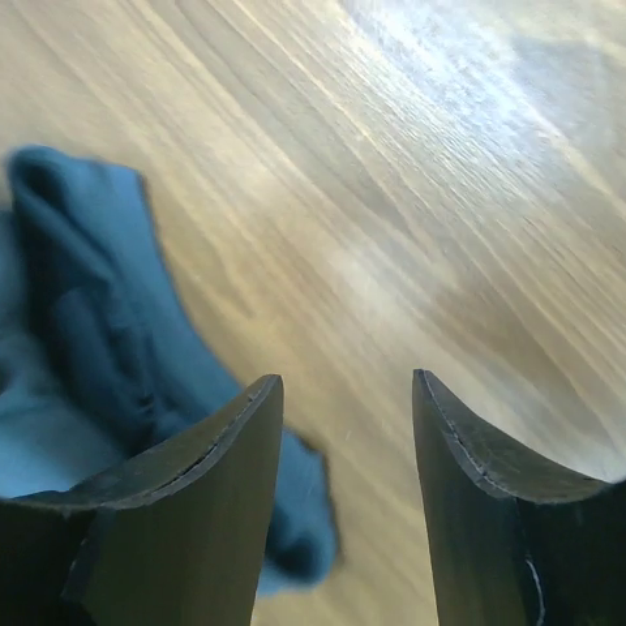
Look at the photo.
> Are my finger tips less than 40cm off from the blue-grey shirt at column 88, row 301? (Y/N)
Y
